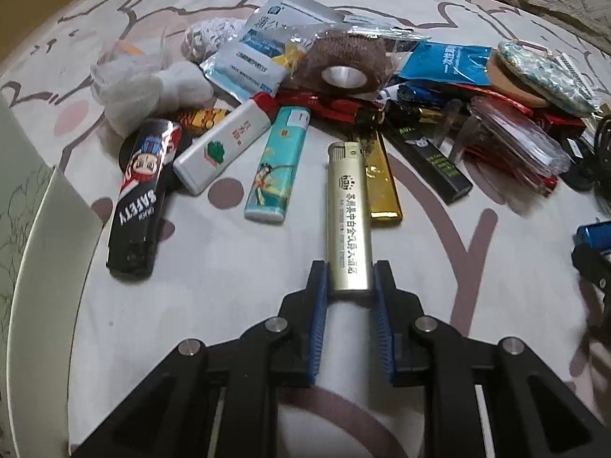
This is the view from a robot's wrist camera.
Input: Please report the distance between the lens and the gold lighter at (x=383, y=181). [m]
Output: ~0.151 metres
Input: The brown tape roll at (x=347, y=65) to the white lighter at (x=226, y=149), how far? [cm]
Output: ~8.3 centimetres
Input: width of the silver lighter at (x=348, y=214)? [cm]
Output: ~2.0 centimetres
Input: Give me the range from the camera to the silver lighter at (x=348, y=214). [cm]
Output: ~13.0 centimetres
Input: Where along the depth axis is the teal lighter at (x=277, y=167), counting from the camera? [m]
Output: ~0.148 metres
